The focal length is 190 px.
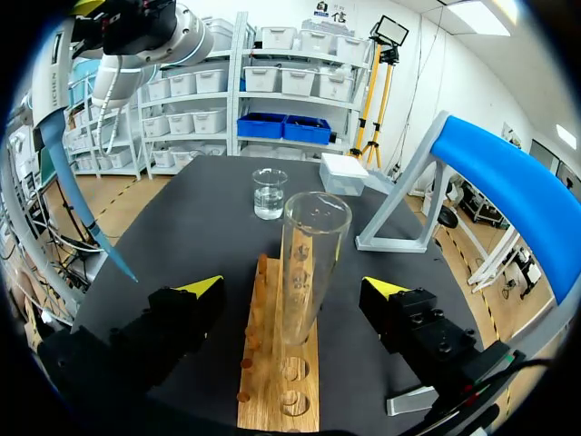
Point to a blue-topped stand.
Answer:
(507, 182)

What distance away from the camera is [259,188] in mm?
335

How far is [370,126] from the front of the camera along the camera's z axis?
2015 mm

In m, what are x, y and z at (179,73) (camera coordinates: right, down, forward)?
(-1.403, -1.693, 1.549)

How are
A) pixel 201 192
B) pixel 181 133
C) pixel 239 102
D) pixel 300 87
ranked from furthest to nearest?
pixel 181 133
pixel 239 102
pixel 300 87
pixel 201 192

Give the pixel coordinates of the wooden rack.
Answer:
(277, 381)

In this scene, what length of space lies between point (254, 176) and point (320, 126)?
1773 millimetres

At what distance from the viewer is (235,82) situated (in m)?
1.352

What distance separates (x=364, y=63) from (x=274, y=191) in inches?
65.11

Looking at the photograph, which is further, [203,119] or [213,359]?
[203,119]

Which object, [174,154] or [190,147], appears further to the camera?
[190,147]

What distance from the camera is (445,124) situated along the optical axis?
0.185 meters

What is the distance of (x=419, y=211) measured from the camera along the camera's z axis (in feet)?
6.606

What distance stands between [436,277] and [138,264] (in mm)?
541

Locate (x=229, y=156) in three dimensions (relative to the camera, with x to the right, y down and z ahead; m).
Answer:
(-0.228, -0.194, 0.625)

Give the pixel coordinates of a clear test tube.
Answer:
(314, 262)

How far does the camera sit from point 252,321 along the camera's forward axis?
195 millimetres

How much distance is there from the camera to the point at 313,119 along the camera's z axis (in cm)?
198.7

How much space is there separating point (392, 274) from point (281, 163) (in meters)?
0.469

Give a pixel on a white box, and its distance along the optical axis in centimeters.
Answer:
(349, 173), 45.3 centimeters

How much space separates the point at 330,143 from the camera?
172.2 centimetres

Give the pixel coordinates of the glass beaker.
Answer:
(270,193)
